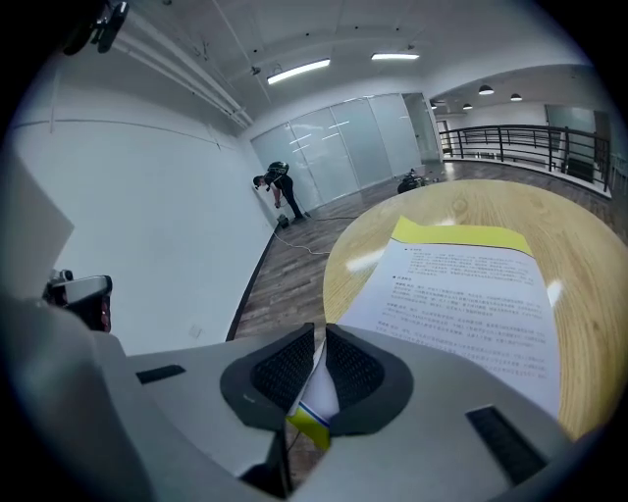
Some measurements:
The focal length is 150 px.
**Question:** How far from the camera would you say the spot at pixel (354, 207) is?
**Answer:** 2.87 m.

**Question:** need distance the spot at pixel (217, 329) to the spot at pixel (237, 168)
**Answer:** 3.03 m.

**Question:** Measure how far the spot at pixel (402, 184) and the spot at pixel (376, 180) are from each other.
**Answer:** 2.05 m.

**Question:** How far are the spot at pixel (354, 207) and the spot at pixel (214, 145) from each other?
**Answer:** 2.90 m.

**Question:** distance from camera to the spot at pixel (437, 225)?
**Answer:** 0.22 m.

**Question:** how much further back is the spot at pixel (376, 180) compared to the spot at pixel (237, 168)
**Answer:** 1.25 m.

